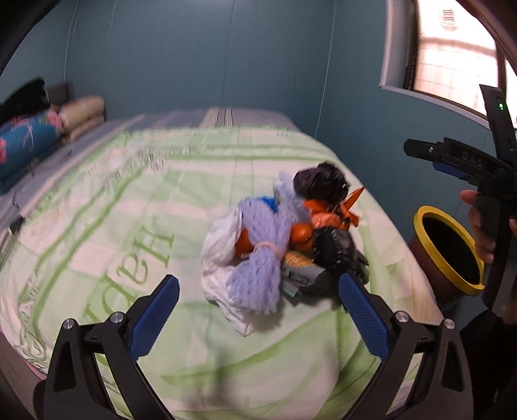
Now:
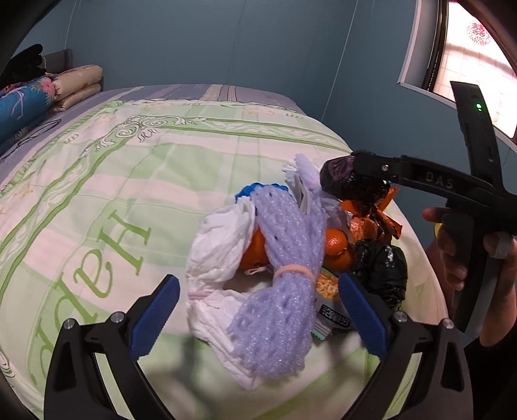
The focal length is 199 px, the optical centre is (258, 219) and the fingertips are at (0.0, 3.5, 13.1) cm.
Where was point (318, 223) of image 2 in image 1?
[282, 218]
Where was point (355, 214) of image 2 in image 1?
[318, 209]
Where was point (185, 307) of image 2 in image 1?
[201, 281]
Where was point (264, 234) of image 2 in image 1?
[246, 227]
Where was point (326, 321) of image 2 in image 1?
[294, 282]
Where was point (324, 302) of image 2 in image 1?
[290, 269]
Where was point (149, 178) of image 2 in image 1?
[167, 201]
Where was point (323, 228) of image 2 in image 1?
[287, 221]
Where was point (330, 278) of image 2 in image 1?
[295, 254]
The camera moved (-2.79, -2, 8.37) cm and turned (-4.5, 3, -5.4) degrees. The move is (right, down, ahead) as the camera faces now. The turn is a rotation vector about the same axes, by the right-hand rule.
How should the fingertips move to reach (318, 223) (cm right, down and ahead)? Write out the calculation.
Match in image 1: (282, 218)
Lens distortion: small
Without the rotation = (282, 218) rotated by (4.5, -3, 5.4) degrees = (272, 204)
Disparity in x = 272 − 318 = -46 px
Pixels from centre = 272 − 258 = 14 px
Depth = (focal length × move right − pixels from centre × move ahead) / disparity = (199 × (-2.79) − 14 × 8.37) / (-46) = (-555.21 − 117.18) / (-46) = -672.39 / (-46) = 14.6 cm
Right of the camera = (x − centre x) × depth / focal length = (318 − 258) × 14.6 / 199 = 4.4 cm
Down from the camera = (y − centre y) × depth / focal length = (223 − 219) × 14.6 / 199 = 0.3 cm
Offset = (right, down, depth) − fingertips = (4.4, 0.3, 14.6) − (0.0, 3.5, 13.1) = (4.4, -3.2, 1.5) cm
Would the fingertips close on that exact spot? no
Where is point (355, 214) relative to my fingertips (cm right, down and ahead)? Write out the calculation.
Match in image 1: (318, 209)
Lens distortion: too large to triangulate
Estimated depth ≈ 17.9 cm
Right of the camera ≈ 9.5 cm
Down from the camera ≈ -0.6 cm
Offset = (right, down, depth) − fingertips = (9.5, -0.6, 17.9) − (0.0, 3.5, 13.1) = (9.5, -4.1, 4.8) cm
Would the fingertips close on that exact spot? no
